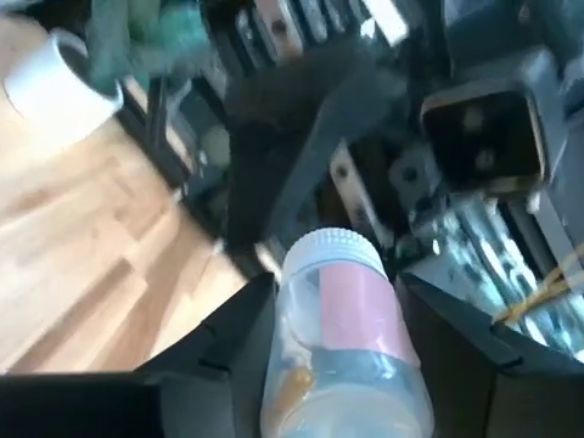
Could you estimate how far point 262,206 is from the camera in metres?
0.109

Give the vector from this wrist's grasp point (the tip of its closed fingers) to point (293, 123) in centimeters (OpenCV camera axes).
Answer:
(-1.3, -5.1, 2.5)

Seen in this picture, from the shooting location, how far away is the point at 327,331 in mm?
79

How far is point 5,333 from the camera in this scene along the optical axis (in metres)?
0.281

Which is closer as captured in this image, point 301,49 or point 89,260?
point 301,49

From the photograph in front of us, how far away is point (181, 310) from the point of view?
1.582 ft

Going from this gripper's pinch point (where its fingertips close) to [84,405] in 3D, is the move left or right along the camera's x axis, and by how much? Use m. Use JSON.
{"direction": "left", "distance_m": 0.033}

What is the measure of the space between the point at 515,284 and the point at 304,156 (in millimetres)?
4283

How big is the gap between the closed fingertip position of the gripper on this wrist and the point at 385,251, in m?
0.068

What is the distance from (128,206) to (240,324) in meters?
0.480

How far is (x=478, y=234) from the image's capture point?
373.0cm

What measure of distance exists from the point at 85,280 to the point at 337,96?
33.4 cm

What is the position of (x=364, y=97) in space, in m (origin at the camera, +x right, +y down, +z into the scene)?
(0.026, -0.043, 0.140)

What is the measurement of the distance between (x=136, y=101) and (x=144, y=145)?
0.299 ft

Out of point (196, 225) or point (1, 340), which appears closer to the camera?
point (1, 340)

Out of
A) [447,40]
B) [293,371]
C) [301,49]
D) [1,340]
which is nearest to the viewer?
[293,371]

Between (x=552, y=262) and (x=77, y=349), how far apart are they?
4230 millimetres

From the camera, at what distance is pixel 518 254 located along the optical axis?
368.2 cm

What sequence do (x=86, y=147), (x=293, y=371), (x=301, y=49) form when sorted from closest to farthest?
(x=293, y=371) → (x=301, y=49) → (x=86, y=147)

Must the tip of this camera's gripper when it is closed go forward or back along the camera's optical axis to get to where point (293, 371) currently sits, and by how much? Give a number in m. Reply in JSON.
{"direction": "back", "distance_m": 0.035}

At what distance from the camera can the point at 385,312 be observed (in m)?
0.087

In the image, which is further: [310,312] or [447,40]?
[447,40]

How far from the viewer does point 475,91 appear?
158mm

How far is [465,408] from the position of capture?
0.068 meters

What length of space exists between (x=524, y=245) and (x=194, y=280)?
12.695ft

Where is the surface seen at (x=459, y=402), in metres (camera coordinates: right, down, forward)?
(0.030, 0.033, 0.070)

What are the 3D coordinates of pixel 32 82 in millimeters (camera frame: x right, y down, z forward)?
(-274, -144, 420)
